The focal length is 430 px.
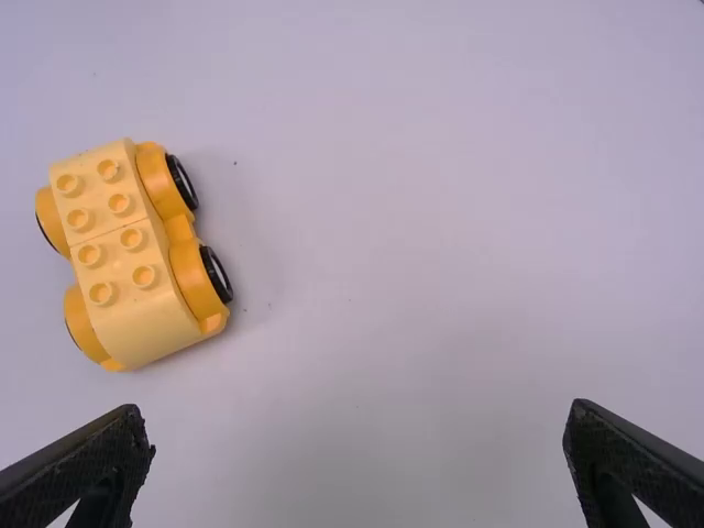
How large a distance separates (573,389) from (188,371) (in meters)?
0.169

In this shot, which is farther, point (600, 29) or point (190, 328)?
point (600, 29)

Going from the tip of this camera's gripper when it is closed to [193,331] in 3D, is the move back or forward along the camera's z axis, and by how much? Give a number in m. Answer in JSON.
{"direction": "forward", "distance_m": 0.073}

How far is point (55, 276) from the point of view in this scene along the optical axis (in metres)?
0.196

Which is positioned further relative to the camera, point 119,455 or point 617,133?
point 617,133

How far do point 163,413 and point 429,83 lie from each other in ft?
0.682

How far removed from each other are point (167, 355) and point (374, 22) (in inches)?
8.14

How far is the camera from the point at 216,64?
230mm

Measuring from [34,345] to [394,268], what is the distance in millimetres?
163

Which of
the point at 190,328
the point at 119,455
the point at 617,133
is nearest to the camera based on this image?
the point at 119,455

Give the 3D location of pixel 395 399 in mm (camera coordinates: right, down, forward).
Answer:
(18, 56, 186)

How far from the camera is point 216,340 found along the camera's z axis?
0.624 feet

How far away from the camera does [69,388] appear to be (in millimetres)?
183

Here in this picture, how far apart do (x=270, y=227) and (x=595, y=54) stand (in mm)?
207

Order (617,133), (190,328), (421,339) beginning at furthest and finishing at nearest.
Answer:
1. (617,133)
2. (421,339)
3. (190,328)

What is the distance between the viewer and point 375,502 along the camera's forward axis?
174mm

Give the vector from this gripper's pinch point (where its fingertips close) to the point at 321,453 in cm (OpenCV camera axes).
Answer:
(-1.4, 4.2, 8.4)

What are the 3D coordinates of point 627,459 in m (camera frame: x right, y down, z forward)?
(0.047, 0.033, 0.073)

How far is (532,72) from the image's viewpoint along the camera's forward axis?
0.236m

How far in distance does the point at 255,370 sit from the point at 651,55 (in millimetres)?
274

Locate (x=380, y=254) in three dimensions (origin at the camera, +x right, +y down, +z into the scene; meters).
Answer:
(0.013, -0.007, 0.204)

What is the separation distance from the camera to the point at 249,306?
0.640 ft

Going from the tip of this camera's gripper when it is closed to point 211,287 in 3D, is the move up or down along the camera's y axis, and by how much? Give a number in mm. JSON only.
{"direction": "up", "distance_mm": 28}

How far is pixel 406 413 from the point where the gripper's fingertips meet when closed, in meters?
0.096

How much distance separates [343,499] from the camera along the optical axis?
0.572ft

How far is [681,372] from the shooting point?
0.193 m
